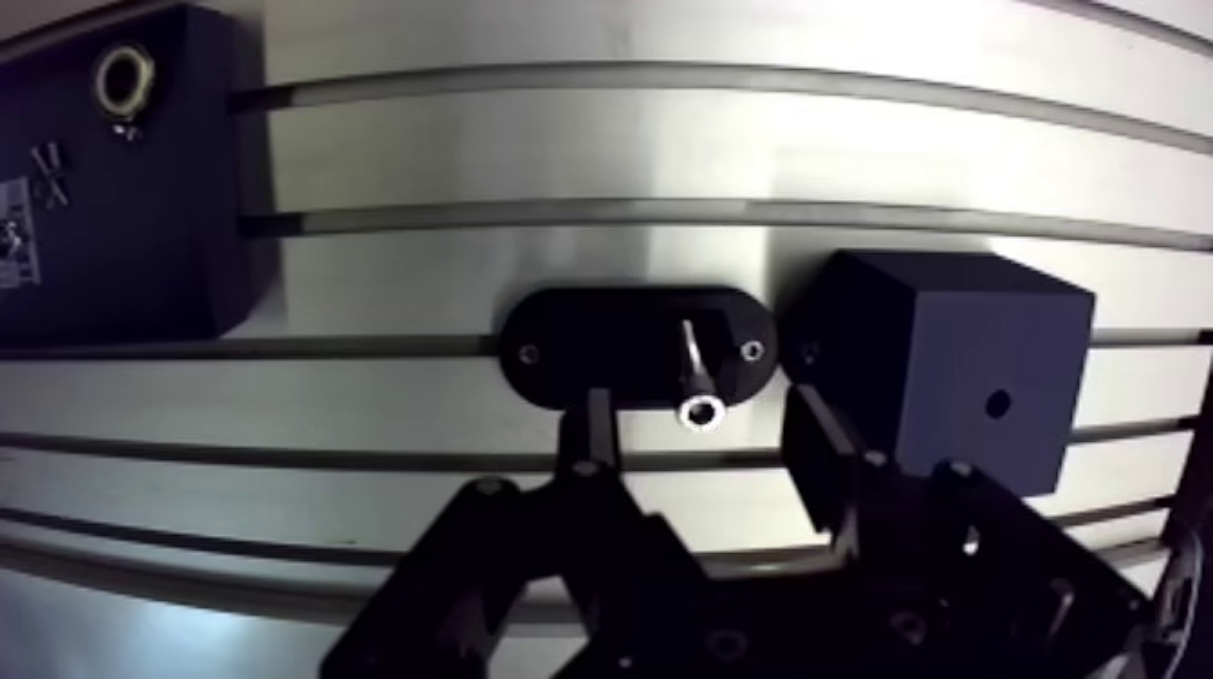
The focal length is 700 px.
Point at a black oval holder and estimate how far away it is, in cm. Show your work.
Pixel: (596, 344)
Opposite edges: (497, 348), (777, 348)
Span in pixels = 777 − 497 = 280 px
Real span ≈ 10.3 cm
Depth = focal length × real span ÷ span in pixels = 700 × 10.3 ÷ 280 = 25.8 cm
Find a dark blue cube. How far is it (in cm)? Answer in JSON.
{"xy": [948, 362], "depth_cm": 18.9}
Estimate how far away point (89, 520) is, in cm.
29.3
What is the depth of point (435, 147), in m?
0.240
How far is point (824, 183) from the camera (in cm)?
24.3
